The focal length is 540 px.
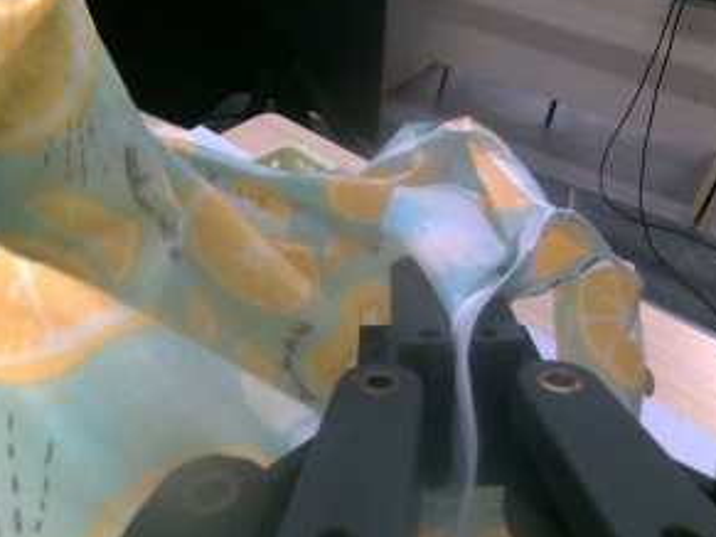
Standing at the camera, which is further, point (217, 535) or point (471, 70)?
point (471, 70)

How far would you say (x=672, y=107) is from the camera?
4.294ft

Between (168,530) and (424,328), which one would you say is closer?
(168,530)

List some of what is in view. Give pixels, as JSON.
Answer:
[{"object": "cloth", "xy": [52, 304]}]

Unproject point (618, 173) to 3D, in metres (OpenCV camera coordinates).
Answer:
(0.834, -0.303, 1.658)

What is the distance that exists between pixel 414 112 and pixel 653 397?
5.685 feet

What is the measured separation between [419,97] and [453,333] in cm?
210.6

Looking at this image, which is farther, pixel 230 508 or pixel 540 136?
pixel 540 136

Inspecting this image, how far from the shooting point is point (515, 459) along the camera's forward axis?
73 millimetres

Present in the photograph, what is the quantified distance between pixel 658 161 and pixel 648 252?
444 millimetres

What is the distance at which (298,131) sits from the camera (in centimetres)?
66.5

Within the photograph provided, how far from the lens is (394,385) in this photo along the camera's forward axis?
0.069 metres

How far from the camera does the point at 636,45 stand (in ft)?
4.163

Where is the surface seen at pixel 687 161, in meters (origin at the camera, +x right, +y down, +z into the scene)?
(1.071, -0.348, 1.667)

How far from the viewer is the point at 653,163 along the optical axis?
65.95 inches

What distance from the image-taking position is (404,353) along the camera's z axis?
0.258ft

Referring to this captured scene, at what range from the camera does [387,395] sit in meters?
0.068
